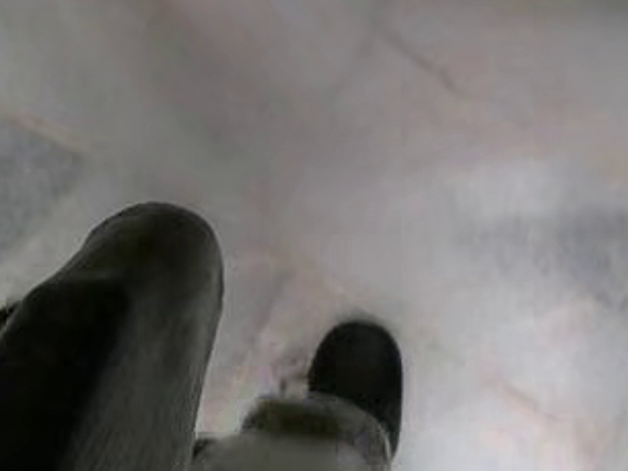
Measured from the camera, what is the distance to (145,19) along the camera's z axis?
0.654 m

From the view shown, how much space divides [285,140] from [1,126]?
8.70 inches

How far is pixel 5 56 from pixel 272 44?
20.9 cm

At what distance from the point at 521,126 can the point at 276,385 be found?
0.891 feet

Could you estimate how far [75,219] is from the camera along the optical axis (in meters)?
0.663

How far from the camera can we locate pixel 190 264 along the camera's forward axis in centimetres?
9.4

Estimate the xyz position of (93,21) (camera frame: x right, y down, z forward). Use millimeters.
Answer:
(-169, -166, 659)

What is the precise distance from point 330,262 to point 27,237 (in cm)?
23.4

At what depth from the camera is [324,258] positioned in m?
0.640

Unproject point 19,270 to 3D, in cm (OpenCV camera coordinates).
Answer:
(-22.4, 2.6, 66.9)

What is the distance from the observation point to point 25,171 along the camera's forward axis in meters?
0.667

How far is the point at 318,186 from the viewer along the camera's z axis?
25.18 inches

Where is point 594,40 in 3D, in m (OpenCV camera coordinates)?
(0.215, -0.149, 0.613)

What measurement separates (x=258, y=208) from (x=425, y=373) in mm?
178

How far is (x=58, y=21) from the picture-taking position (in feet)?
2.173

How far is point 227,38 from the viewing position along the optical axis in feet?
2.120

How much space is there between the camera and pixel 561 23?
0.615m

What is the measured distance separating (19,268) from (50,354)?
635 millimetres
